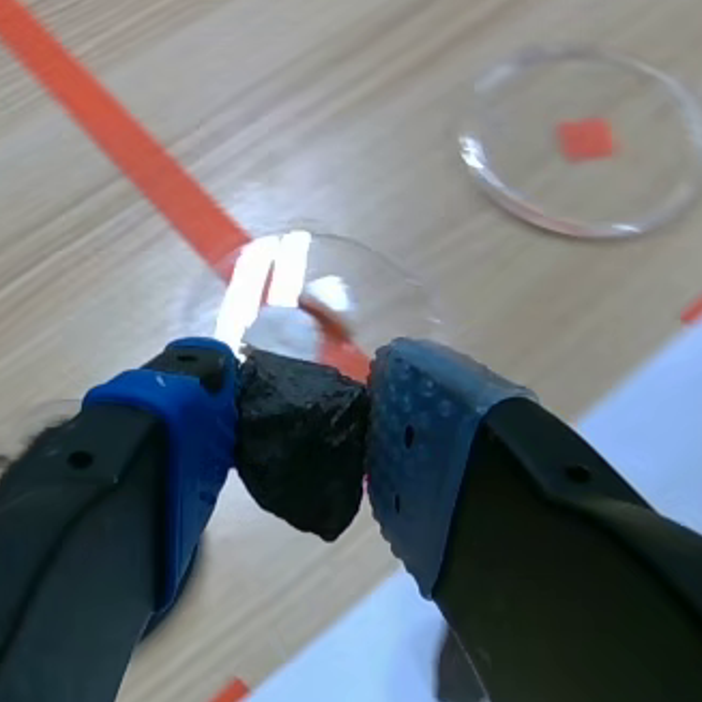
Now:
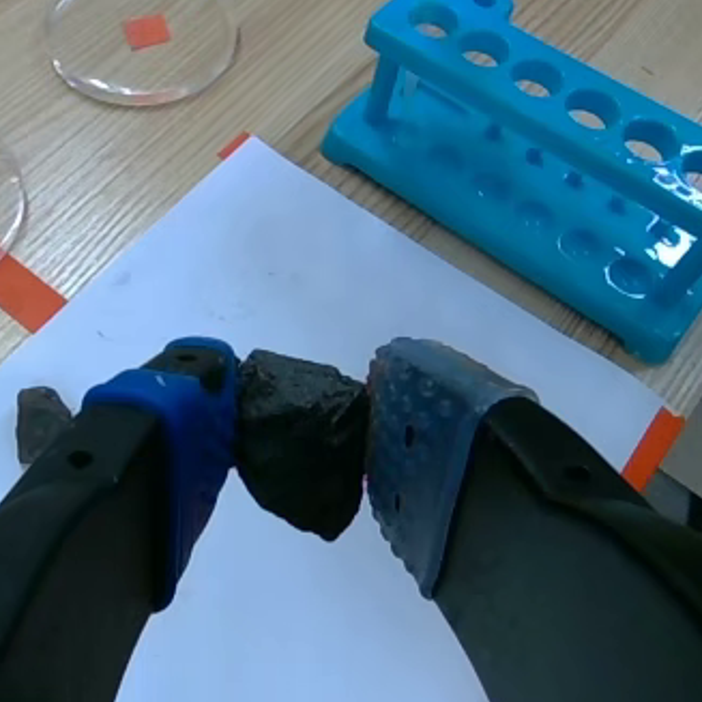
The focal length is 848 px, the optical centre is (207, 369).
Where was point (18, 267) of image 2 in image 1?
hidden
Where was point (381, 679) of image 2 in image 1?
out of view
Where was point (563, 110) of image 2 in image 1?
out of view
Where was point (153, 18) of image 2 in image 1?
[596, 122]
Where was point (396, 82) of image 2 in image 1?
out of view
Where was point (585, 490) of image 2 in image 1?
on the gripper
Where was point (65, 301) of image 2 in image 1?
hidden
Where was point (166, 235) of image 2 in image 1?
[616, 418]
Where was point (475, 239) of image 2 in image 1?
out of view
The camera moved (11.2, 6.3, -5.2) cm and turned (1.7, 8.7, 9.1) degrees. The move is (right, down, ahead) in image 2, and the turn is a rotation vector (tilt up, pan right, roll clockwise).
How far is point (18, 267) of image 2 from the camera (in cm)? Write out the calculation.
In image 1: hidden, so can't triangulate
Depth by eye ≈ 34.6 cm
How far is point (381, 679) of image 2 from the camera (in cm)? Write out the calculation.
In image 1: out of view, so can't triangulate
Depth by eye ≈ 27.2 cm
